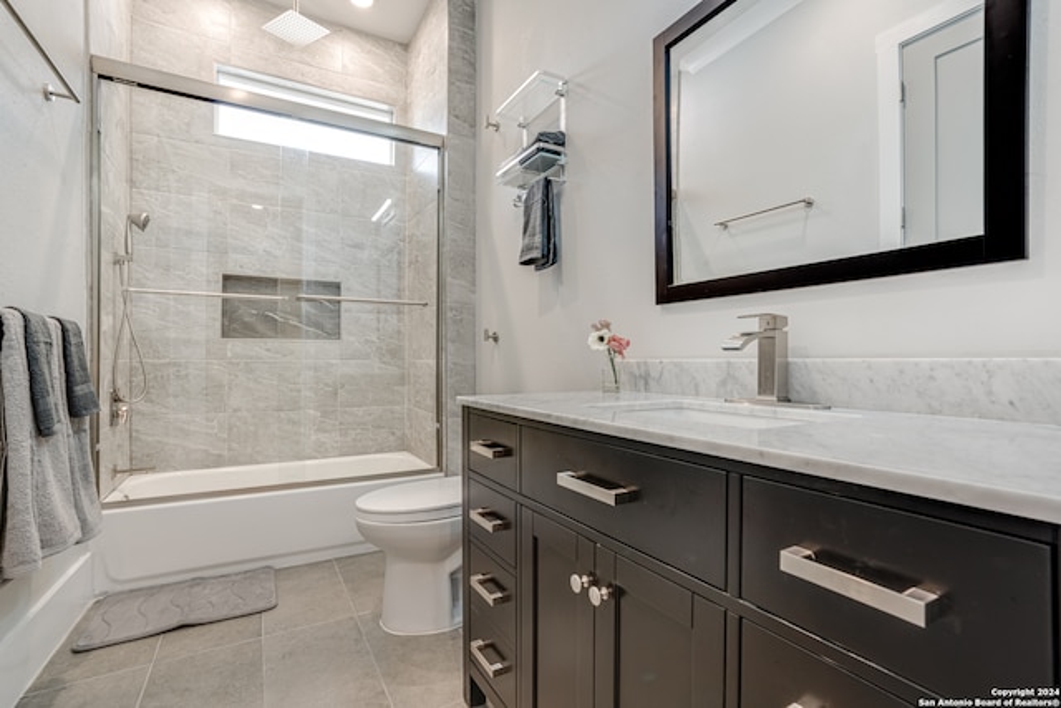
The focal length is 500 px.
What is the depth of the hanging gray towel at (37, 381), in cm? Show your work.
Edges: (32, 313), (50, 436)
Real size ≈ 33.5 cm
Size in the image = √((50 − 32)² + (436 − 313)²) = 124 px
Distance = focal length × real size / size in the image = 500 × 33.5 / 124 = 135.1 cm
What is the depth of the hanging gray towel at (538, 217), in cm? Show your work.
Edges: (543, 176), (537, 270)
Real size ≈ 37.8 cm
Size in the image = √((543 − 537)² + (270 − 176)²) = 94 px
Distance = focal length × real size / size in the image = 500 × 37.8 / 94 = 201.1 cm
